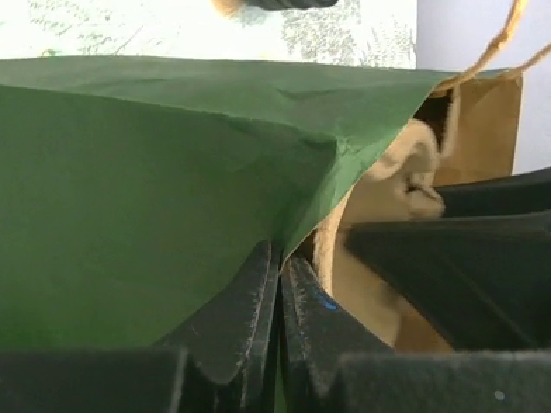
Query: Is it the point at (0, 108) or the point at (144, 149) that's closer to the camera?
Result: point at (144, 149)
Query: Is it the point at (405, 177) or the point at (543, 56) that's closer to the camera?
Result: point at (405, 177)
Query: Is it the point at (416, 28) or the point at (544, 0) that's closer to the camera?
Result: point at (544, 0)
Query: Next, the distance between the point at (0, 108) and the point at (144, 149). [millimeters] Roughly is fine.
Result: 60
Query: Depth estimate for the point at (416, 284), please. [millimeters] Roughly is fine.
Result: 215
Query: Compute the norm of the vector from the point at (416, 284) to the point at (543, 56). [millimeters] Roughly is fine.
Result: 599
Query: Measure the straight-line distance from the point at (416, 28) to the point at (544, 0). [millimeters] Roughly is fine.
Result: 174
